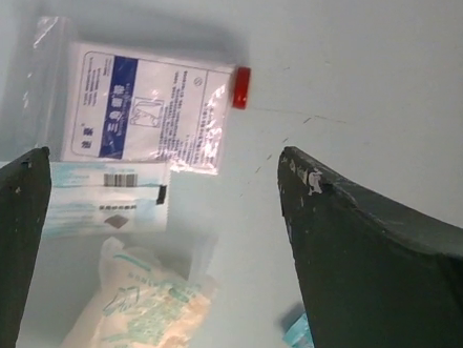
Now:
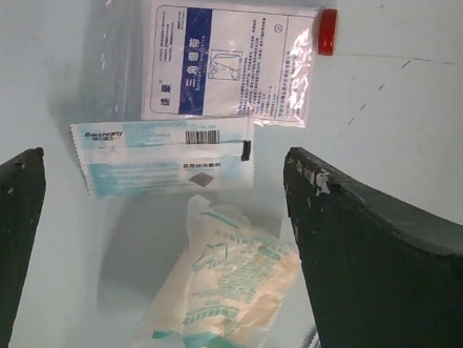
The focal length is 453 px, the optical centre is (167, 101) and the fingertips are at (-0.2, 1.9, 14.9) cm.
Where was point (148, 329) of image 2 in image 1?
out of view
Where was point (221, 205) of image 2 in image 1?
[134, 247]
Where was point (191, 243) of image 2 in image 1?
[103, 286]
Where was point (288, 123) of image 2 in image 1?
[202, 170]
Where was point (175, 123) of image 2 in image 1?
[95, 165]
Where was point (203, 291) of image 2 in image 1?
[113, 335]
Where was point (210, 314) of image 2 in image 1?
out of view
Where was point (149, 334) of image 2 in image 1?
out of view
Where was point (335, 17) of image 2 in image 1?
[249, 74]
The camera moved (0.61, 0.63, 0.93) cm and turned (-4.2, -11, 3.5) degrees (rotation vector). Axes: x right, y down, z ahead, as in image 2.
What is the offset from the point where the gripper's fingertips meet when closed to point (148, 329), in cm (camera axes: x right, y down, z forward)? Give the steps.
In image 1: out of view, so can't triangulate
Depth ≈ 27.9 cm
Right of the camera = (x - centre x) · depth / focal length = (148 - 167) · 27.9 / 453 = -1.2 cm
Down from the camera = (y - centre y) · depth / focal length = (329 - 101) · 27.9 / 453 = 14.0 cm
Offset = (right, down, depth) - fingertips = (-1.2, 14.0, 27.9) - (-0.2, 1.9, 14.9) = (-1.0, 12.1, 13.0) cm
Between the fingers? no
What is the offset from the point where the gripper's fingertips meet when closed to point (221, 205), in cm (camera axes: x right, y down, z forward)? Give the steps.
In image 1: (134, 247)
Lens distortion: small
Corrected for the turn = (134, 247) rotated by (4.2, 11, -3.5) degrees = (229, 211)
Parallax in x = 229 - 221 = 8 px, too small to triangulate
Depth ≈ 27.8 cm
Right of the camera = (x - centre x) · depth / focal length = (221 - 167) · 27.8 / 453 = 3.3 cm
Down from the camera = (y - centre y) · depth / focal length = (205 - 101) · 27.8 / 453 = 6.4 cm
Offset = (right, down, depth) - fingertips = (3.3, 6.4, 27.8) - (-0.2, 1.9, 14.9) = (3.5, 4.5, 12.9) cm
Between the fingers? no
